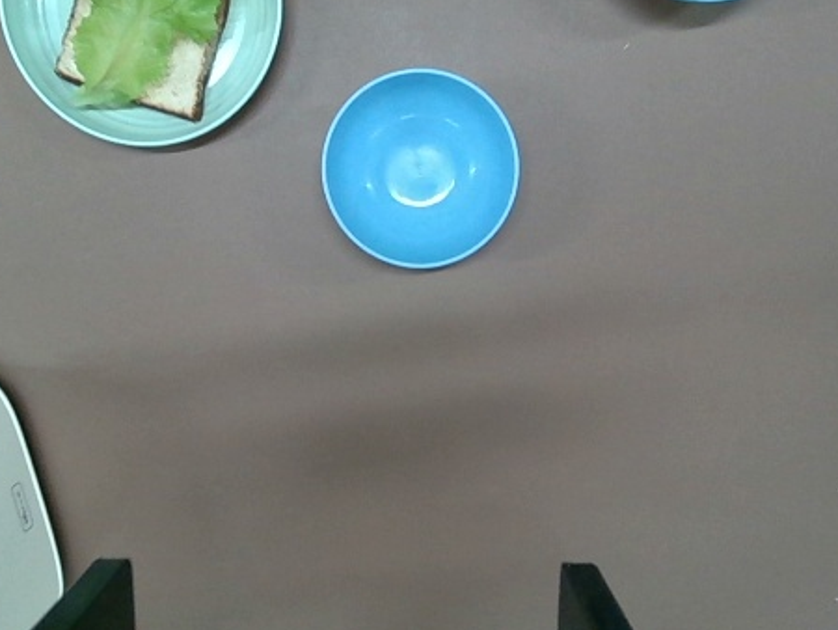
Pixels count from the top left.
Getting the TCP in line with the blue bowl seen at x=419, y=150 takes 1.1 inches to the right and 5.7 inches up.
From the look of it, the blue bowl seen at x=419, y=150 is 20.8 inches from the camera.
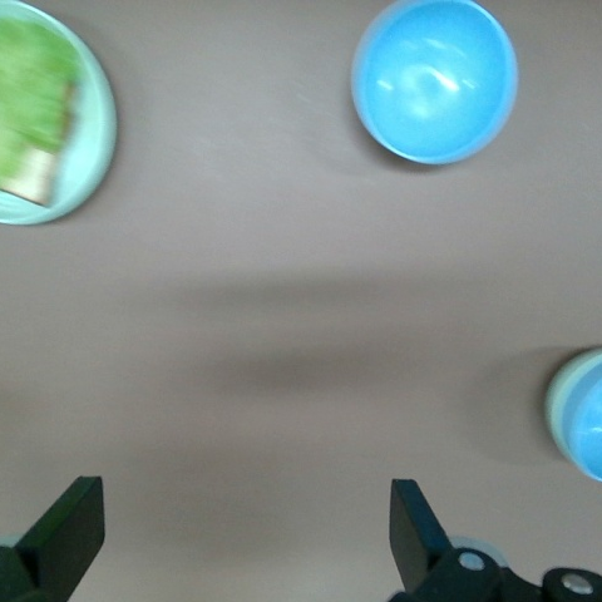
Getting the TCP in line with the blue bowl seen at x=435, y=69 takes 6.1 inches to the right and 10.1 inches up.
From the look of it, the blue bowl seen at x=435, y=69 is 17.7 inches from the camera.
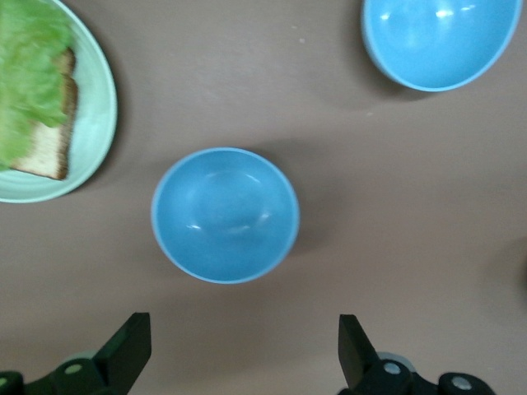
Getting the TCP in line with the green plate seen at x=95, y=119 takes 6.2 inches to the left and 5.1 inches up.
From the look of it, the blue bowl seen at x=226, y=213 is 13.3 inches from the camera.
